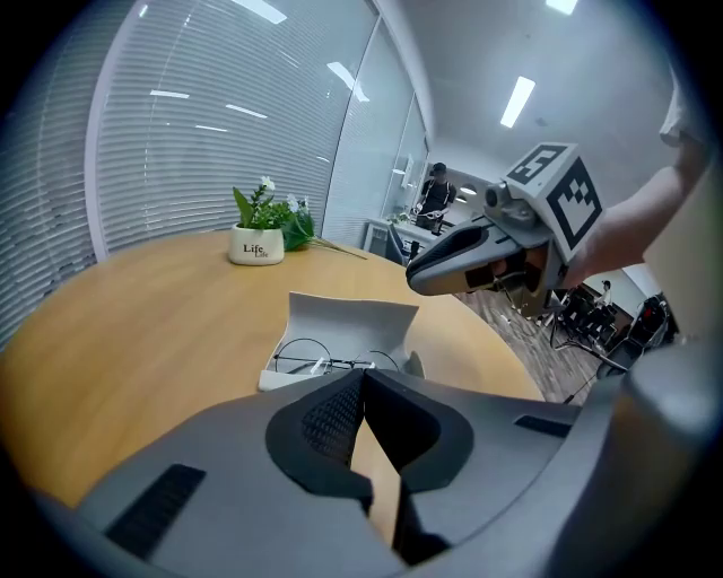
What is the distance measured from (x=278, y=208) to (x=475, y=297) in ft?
10.512

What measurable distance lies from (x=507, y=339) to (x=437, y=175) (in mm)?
2482

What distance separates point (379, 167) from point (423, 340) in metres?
1.811

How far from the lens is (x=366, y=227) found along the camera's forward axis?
5.824ft

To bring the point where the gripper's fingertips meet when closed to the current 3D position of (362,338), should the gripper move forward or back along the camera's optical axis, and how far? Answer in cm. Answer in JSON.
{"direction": "forward", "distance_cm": 10.2}

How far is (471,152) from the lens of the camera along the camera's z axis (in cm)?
272.7

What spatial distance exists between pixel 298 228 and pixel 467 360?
52.1 centimetres

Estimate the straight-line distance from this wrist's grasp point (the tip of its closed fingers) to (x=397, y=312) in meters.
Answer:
0.108

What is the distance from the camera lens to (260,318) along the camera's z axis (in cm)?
21.4

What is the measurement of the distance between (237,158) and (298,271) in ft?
1.886

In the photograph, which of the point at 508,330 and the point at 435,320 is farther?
the point at 508,330

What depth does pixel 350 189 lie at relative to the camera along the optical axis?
125.2 centimetres

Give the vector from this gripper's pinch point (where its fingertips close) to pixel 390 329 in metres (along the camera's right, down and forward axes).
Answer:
(0.028, -0.002, 0.104)

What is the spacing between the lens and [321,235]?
115.3 cm

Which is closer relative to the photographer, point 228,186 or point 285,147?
point 228,186

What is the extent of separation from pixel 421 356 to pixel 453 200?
2848 millimetres

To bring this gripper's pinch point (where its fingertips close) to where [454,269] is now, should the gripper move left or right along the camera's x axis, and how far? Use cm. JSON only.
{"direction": "right", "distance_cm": 7.4}

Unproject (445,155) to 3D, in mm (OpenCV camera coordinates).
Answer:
(1823, -2927, 2936)

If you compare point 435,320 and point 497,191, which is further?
point 435,320

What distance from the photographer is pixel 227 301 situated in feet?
0.725

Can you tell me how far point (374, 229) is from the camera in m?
1.766

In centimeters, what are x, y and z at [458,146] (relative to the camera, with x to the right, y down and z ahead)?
(207.1, -309.1, 274.6)

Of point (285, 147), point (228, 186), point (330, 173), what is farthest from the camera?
point (330, 173)

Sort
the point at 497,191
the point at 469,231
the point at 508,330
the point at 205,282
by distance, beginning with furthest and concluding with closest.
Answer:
1. the point at 508,330
2. the point at 205,282
3. the point at 469,231
4. the point at 497,191

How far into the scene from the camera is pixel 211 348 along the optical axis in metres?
0.151

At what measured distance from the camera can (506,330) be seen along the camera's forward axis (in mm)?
1923

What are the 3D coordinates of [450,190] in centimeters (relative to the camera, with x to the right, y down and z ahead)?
(133.9, -150.6, 221.2)
